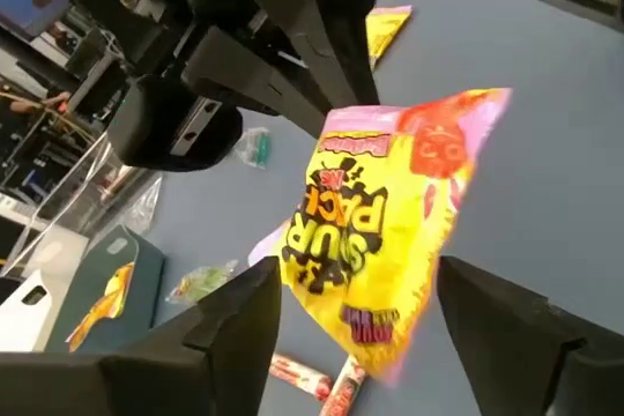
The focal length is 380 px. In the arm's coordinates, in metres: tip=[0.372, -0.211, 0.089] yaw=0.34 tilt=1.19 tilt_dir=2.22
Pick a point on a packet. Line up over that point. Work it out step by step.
Packet: pixel (386, 231)
Going straight down, the gripper lands at: (365, 277)
Error right in the picture ≈ 0.016 m
Error up in the picture ≈ 0.001 m
Picture right, in the arm's axes = (cos(yaw), sin(yaw)) = (cos(0.34), sin(0.34)) = (0.943, 0.333)
Picture up, in the arm's axes = (-sin(yaw), cos(yaw)) = (-0.333, 0.943)
Move = error right * picture right + error up * picture up = 0.016 * (0.943, 0.333) + 0.001 * (-0.333, 0.943) = (0.015, 0.006) m
Goal = tip + move = (0.372, -0.211) + (0.015, 0.006) = (0.387, -0.205) m
Distance to move = sqrt(0.015^2 + 0.006^2) = 0.016 m
Lined up before the move (within 0.02 m)? 0.016 < 0.02, so yes
